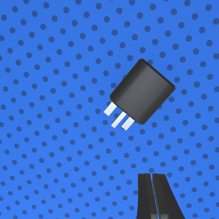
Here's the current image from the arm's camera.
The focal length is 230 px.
Say the depth of the spot at pixel (16, 98). Give it in mm. A rough figure will do. Don't use digits. Two hundred thirty-nine millimetres
What's the distance to the charger at (139, 94) from the camera position in mm? A rough figure will do. Don't use digits. One hundred eighty-three millimetres
The spot at pixel (3, 11) is how far from the camera in mm? A rough figure will do. Don't use digits. Two hundred twenty-two millimetres
Estimate the camera's range to the spot at pixel (87, 194). Give it in mm. A rough figure will do. Don't use digits. Two hundred fifty-one millimetres
Work out how far the charger at (139, 94) is from the spot at pixel (102, 74). Give it in mm. A rough figure will do. Don't use digits. Fifty-five millimetres
What depth does the camera see the spot at pixel (212, 136) at in mm? A rough figure will do. Don't use digits. Two hundred twenty-one millimetres
